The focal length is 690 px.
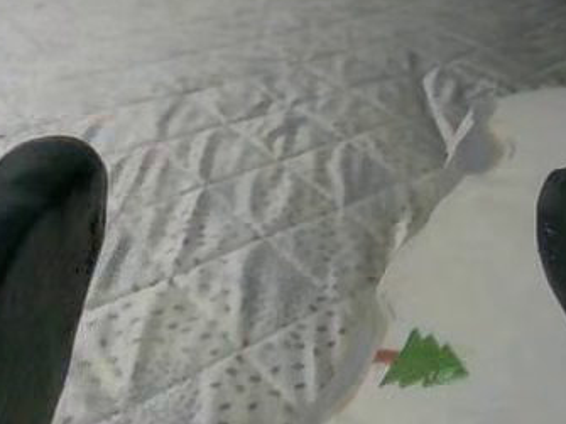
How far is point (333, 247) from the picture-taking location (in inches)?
25.25

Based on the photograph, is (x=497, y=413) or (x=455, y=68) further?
(x=455, y=68)

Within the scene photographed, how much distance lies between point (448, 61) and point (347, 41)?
15.1 centimetres

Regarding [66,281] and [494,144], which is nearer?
[66,281]

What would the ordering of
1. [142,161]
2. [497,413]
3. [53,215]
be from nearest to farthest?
[53,215] → [497,413] → [142,161]

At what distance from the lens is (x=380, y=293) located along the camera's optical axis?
1.535 ft

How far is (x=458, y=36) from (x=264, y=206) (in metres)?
0.547

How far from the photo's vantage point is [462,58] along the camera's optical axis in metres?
0.995

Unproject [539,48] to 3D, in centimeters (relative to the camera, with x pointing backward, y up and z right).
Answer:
(-104.0, 25.1, 39.5)

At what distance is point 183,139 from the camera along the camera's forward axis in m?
0.763

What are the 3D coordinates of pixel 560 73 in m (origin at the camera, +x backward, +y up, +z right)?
(-0.980, 0.200, 0.401)

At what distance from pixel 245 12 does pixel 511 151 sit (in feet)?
2.110

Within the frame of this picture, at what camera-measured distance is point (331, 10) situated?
110.4 cm

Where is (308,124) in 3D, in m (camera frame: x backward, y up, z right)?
(-0.815, 0.104, 0.031)

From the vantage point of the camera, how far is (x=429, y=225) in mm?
494

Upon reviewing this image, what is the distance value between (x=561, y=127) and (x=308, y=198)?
10.01 inches

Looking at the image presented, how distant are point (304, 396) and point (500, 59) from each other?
676 millimetres

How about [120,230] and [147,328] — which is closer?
[147,328]

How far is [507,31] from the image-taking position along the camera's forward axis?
1.087 metres

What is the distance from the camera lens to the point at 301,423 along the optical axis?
0.492 meters

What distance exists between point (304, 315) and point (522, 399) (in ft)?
0.824

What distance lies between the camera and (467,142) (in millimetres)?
609

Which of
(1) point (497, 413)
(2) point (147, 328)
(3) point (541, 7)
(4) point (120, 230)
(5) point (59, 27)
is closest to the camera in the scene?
(1) point (497, 413)
